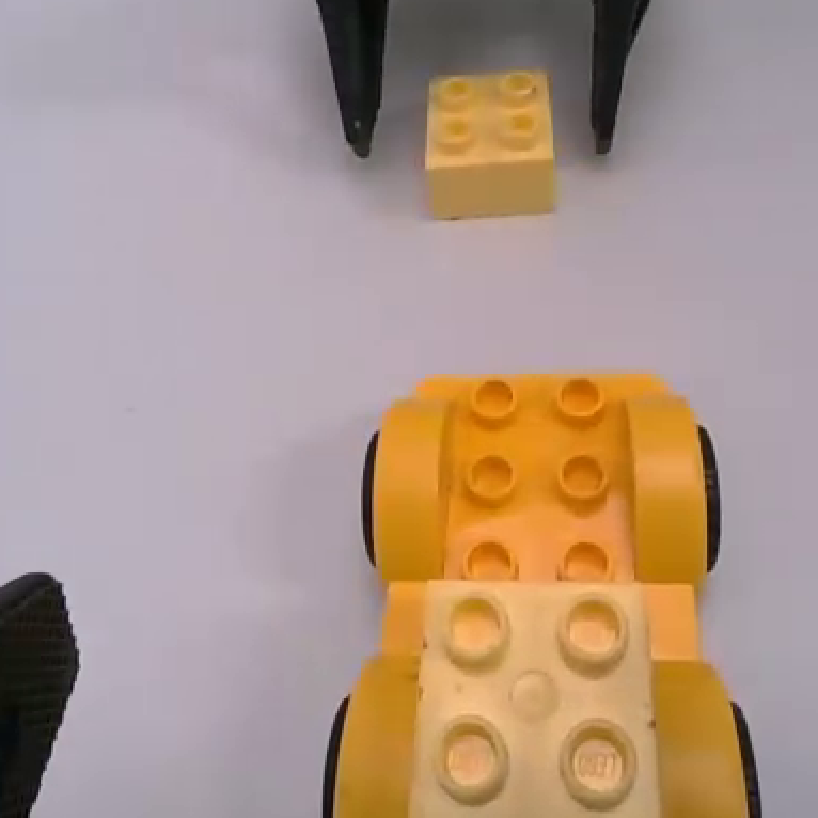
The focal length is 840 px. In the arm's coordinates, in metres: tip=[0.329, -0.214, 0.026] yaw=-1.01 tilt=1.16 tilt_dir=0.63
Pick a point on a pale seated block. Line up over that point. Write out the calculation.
Pale seated block: at (535, 752)
Where the gripper would land: (499, 674)
Error right in the image ≈ 0.004 m
Error up in the image ≈ -0.010 m
Image right, in the arm's axes = (cos(yaw), sin(yaw)) = (cos(-1.01), sin(-1.01)) = (0.532, -0.847)
Image up, in the arm's axes = (-sin(yaw), cos(yaw)) = (0.847, 0.532)
Move = error right × image right + error up × image up = 0.004 × (0.532, -0.847) + (-0.010) × (0.847, 0.532) = (-0.006, -0.009) m
New position = tip + move = (0.329, -0.214) + (-0.006, -0.009) = (0.323, -0.223) m
Length of the move = √((-0.006)² + (-0.009)²) = 0.011 m
Already lined up (within 0.02 m)? 0.011 < 0.02, so yes
